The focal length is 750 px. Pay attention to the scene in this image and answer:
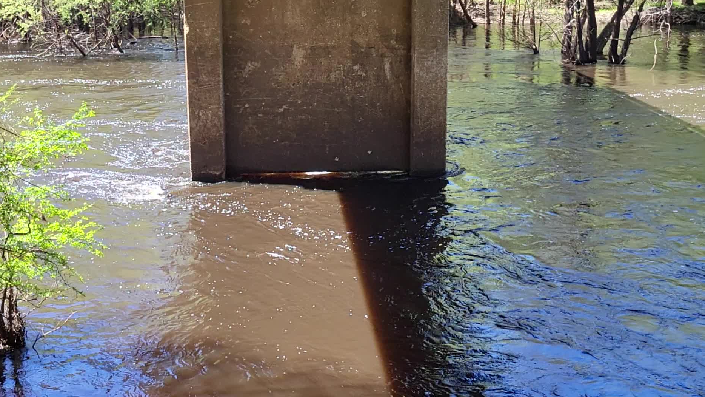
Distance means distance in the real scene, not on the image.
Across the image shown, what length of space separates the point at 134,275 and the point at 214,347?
1.60 meters

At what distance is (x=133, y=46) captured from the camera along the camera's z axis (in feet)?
87.4

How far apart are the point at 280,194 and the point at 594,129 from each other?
6.16 meters

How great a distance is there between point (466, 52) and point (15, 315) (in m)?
22.6

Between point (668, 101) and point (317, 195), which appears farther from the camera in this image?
point (668, 101)

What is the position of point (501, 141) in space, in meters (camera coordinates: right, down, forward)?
(2.35, -0.89, 11.80)

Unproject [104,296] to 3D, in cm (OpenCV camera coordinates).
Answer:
(-205, 81, 618)

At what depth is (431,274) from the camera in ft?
22.0

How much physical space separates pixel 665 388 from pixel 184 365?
3.20m

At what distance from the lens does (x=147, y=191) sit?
29.5 feet

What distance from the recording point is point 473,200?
8.85 metres

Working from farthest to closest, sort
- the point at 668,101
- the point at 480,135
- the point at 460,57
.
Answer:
the point at 460,57 → the point at 668,101 → the point at 480,135

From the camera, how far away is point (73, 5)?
22585 mm

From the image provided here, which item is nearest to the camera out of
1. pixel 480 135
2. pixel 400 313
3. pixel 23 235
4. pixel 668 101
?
pixel 23 235

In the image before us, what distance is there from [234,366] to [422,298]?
1792 millimetres

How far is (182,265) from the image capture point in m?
6.86

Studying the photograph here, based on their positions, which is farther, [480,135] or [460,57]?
[460,57]

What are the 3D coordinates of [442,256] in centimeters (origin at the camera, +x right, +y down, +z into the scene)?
(86, 55, 714)

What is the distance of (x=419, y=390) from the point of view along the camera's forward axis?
485 centimetres

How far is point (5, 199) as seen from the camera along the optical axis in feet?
15.8

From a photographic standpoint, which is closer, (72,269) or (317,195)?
(72,269)

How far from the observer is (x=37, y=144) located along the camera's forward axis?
4.91 m

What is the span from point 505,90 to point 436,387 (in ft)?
42.7
